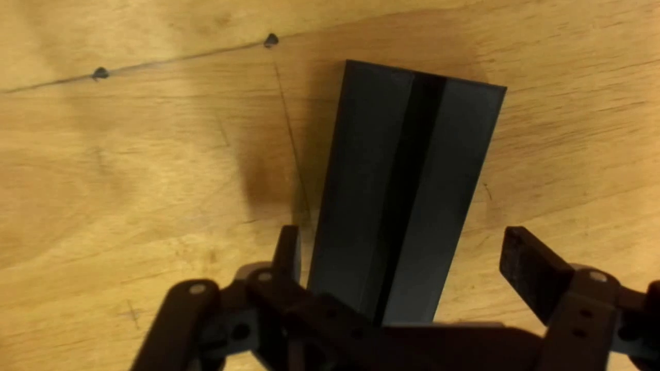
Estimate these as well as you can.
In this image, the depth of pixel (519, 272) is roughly 147 millimeters.
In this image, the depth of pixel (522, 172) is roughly 180 millimeters.
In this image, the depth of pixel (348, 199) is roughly 156 millimeters.
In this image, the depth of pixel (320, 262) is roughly 166 millimeters.
